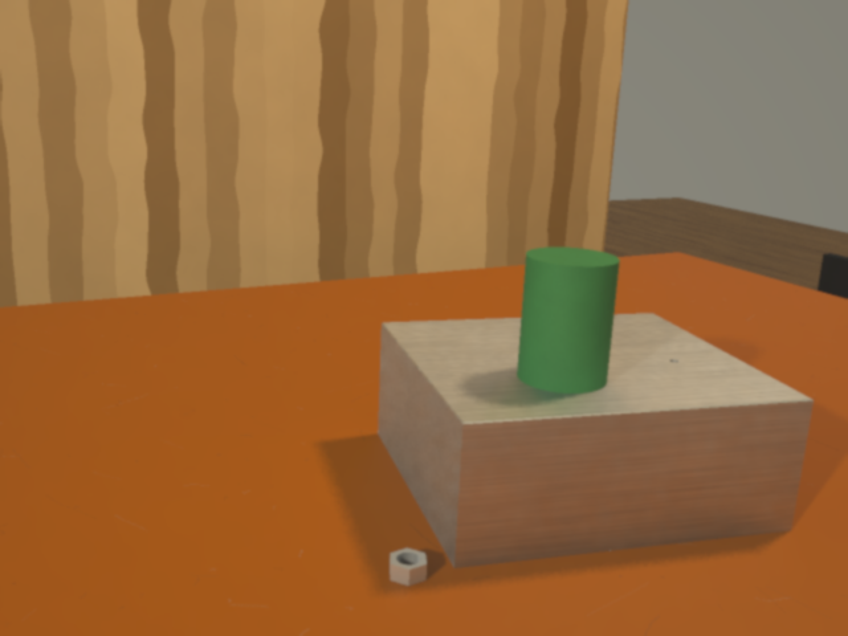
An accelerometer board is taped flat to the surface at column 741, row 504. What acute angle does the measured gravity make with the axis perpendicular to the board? 90 degrees
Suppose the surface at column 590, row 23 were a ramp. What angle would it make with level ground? 90 degrees
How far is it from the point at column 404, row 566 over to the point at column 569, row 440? 0.074 m
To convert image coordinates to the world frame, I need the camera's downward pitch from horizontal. 16 degrees
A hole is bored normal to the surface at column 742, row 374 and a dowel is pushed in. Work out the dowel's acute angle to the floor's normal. 0 degrees
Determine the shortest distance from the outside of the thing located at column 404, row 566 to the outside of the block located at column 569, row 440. 0.011 m
